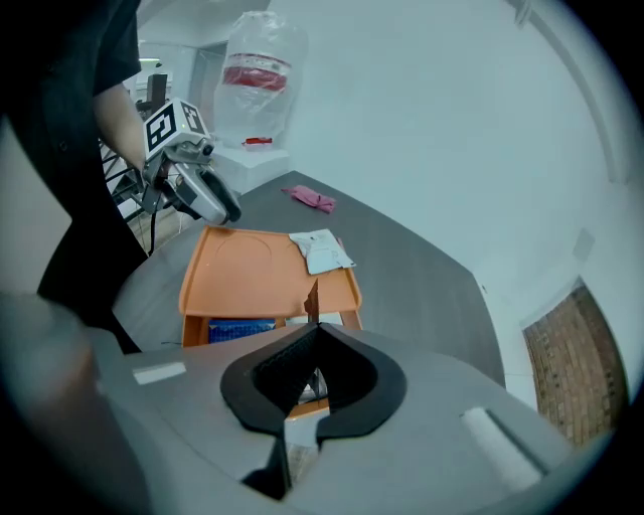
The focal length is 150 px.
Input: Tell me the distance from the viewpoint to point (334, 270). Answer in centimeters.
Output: 25.0 centimeters or so.
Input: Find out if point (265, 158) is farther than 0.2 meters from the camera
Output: yes
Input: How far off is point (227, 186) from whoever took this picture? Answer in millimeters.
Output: The camera is 218 millimeters from point (227, 186).
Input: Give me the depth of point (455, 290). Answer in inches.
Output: Approximately 19.0 inches.
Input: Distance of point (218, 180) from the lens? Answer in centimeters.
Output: It's about 20.2 centimeters away.
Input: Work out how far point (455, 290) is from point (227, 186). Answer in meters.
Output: Somewhere around 0.776 meters.
